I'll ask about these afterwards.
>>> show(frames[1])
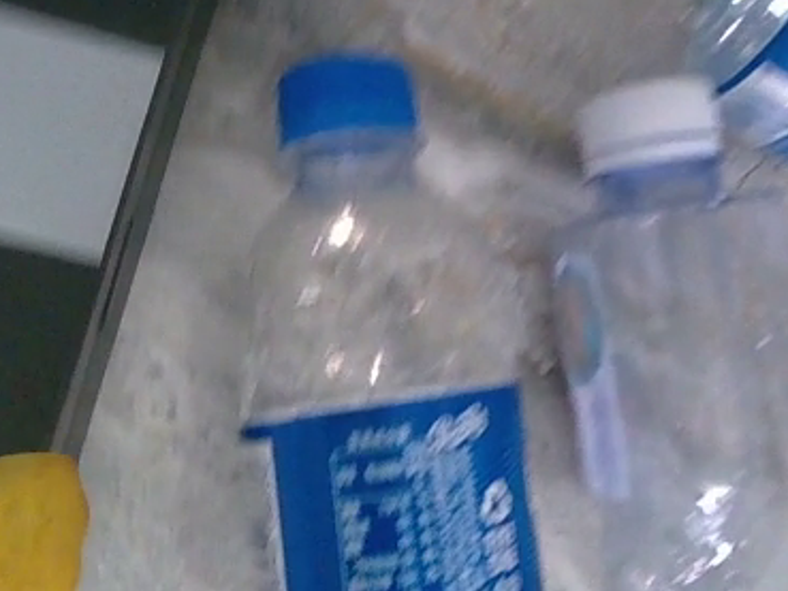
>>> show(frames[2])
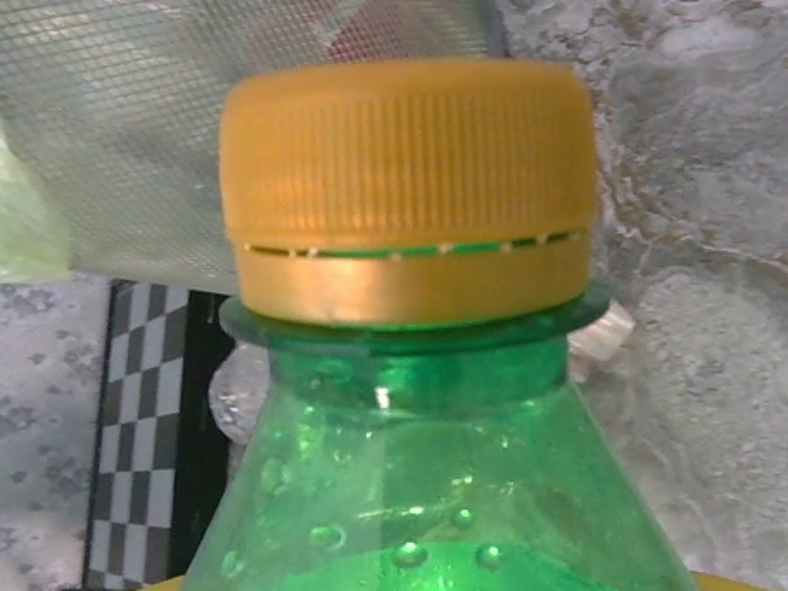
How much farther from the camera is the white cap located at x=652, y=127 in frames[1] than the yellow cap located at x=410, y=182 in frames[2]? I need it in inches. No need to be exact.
5 inches
